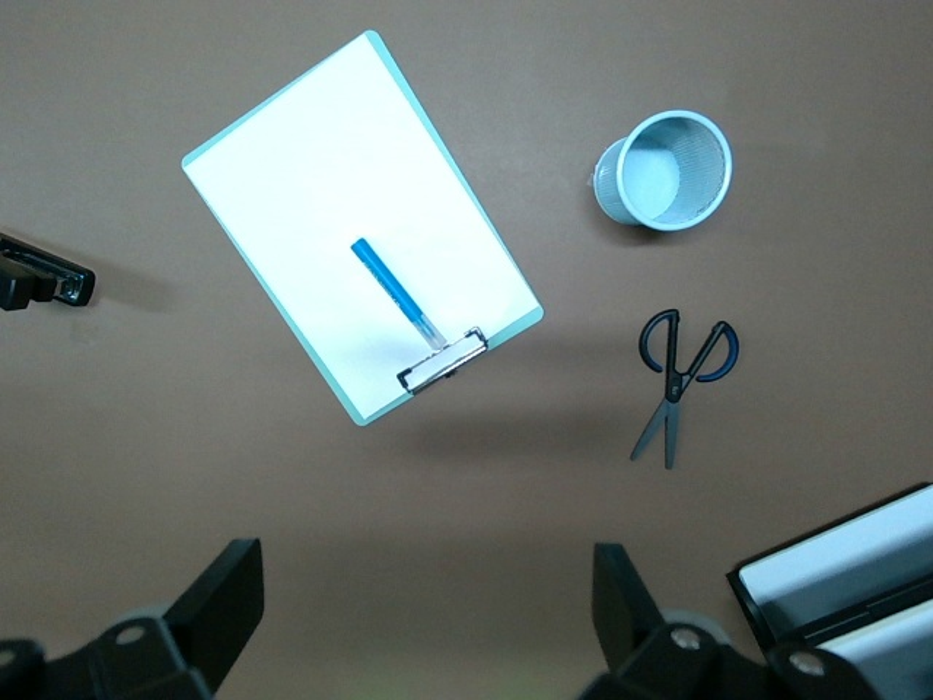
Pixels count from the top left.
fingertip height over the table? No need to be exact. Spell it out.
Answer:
Four hundred three millimetres.
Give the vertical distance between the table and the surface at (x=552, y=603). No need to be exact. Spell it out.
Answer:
Zero millimetres.
